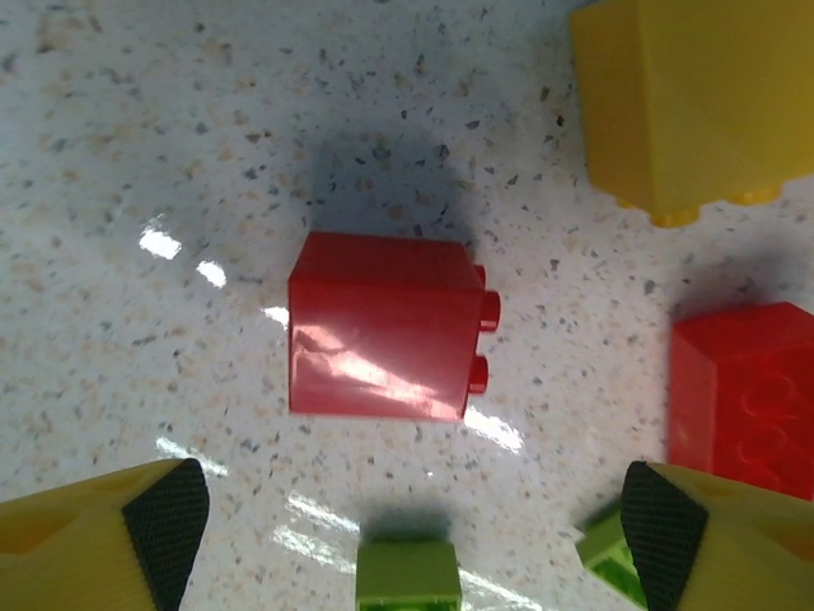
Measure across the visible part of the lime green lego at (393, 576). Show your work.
True span ≈ 3.1 cm
Edge pixels: (356, 576), (458, 576)
Apparent span = 458 - 356 = 102 px
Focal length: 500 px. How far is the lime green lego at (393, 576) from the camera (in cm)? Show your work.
Depth = focal length * true span / apparent span = 500 * 3.1 / 102 = 15.2 cm
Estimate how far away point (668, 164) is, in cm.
8.8
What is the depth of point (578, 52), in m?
0.105
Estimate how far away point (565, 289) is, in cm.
13.1
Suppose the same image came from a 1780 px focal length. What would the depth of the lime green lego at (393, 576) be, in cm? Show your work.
Depth = focal length * true span / apparent span = 1780 * 3.1 / 102 = 54.1 cm
